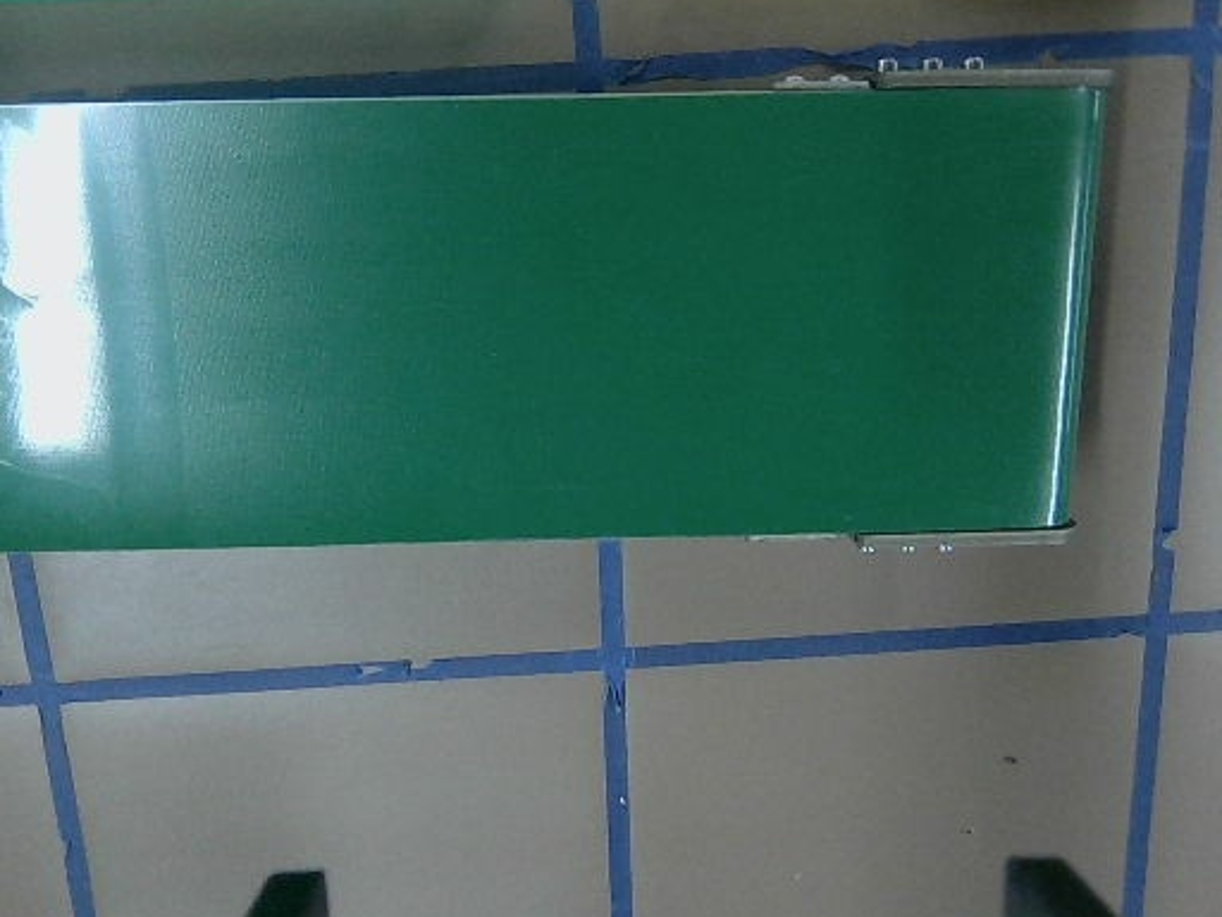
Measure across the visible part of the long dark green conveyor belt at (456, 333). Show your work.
Real size ≈ 14.6 cm
Endpoints: (453, 99), (460, 539)
Apparent size = √((460 − 453)² + (539 − 99)²) = 440 px
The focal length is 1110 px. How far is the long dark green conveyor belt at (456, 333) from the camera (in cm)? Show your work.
Depth = focal length × real size ÷ apparent size = 1110 × 14.6 ÷ 440 = 36.8 cm
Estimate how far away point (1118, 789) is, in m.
0.51
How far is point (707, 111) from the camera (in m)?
0.36
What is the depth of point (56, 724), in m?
0.48
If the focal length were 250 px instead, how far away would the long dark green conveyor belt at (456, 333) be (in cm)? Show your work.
Depth = focal length × real size ÷ apparent size = 250 × 14.6 ÷ 440 = 8.3 cm
